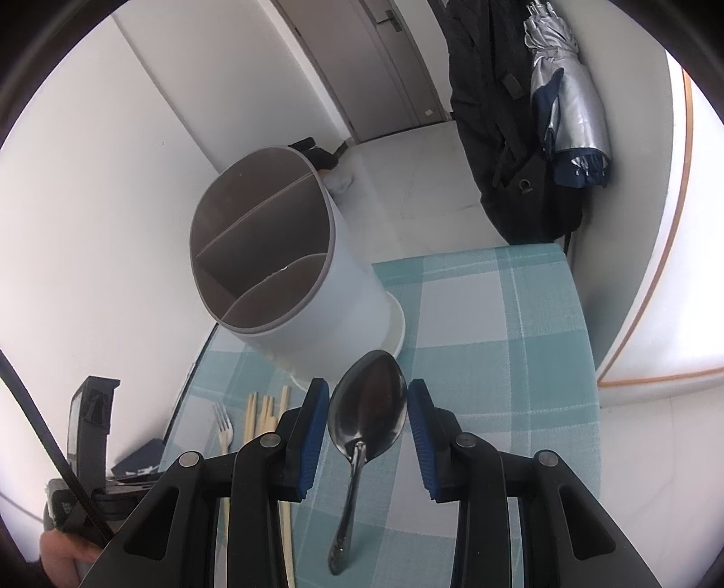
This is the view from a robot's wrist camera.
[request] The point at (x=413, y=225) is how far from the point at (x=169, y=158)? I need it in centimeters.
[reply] 110.7cm.
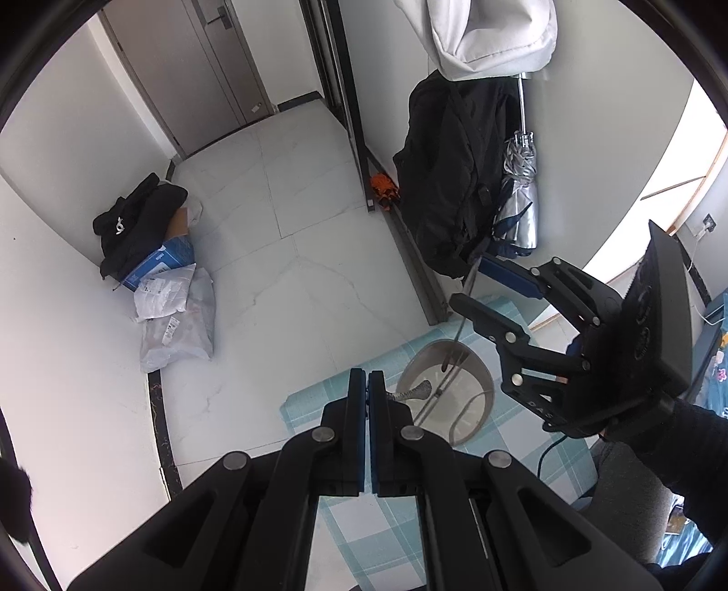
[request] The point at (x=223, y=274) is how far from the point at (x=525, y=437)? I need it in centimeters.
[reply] 121.1cm.
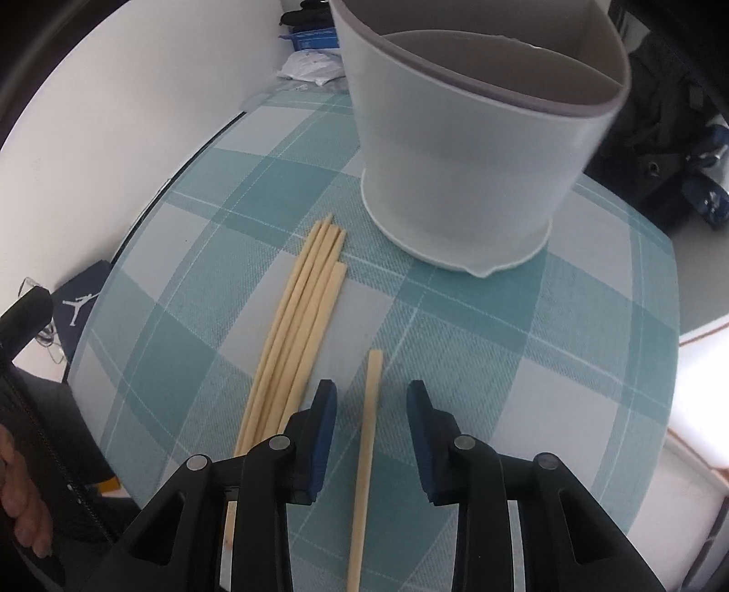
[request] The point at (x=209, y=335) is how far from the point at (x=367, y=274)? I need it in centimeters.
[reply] 10.7cm.
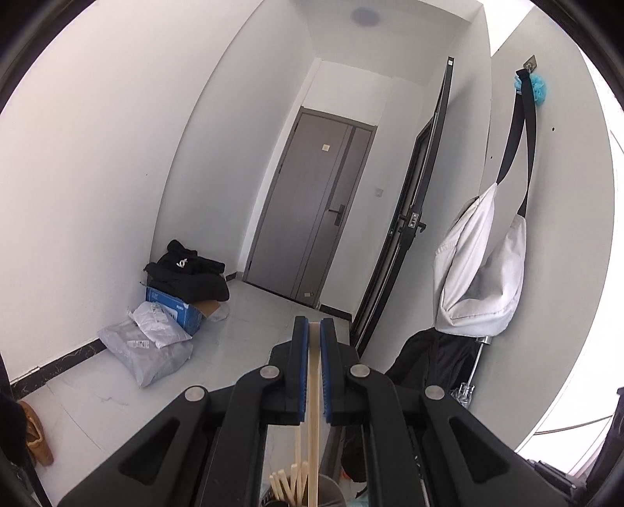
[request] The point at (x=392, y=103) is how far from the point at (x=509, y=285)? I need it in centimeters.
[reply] 257.6cm.
